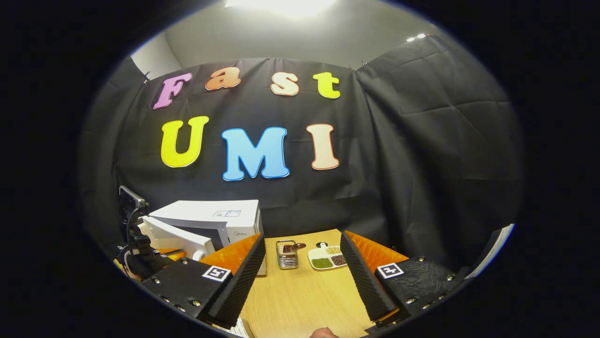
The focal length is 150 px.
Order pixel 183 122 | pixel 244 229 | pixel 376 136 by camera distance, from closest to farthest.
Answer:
pixel 244 229 < pixel 183 122 < pixel 376 136

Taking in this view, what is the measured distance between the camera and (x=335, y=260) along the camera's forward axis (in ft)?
1.465

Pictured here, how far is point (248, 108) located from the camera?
737 mm

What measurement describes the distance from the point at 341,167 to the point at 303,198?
0.303 metres

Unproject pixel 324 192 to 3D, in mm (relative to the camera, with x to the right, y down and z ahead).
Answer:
(128, 128, 812)

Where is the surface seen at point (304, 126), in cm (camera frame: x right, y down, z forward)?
(2.0, -30.1, 82.1)

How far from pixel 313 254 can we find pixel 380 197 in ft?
1.974

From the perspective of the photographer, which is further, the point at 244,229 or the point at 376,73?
the point at 376,73

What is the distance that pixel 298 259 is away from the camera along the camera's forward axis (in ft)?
1.582

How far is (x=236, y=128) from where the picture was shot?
71.2 centimetres

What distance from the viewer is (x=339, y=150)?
0.859m

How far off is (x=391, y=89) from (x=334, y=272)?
109.7 cm

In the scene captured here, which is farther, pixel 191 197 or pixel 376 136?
pixel 376 136

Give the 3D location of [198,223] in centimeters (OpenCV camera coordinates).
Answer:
(-28.2, 15.8, 31.8)

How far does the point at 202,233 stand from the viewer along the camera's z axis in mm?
318

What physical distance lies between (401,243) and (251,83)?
141.9cm

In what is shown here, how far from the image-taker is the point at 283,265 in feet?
1.352

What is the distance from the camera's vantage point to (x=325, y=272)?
0.392 m

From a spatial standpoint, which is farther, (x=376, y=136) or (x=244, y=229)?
(x=376, y=136)

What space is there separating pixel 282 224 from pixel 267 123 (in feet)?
2.020

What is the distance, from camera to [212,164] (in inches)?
26.22

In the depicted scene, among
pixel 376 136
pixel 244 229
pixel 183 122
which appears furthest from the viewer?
pixel 376 136

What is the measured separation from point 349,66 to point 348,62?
3.23 inches
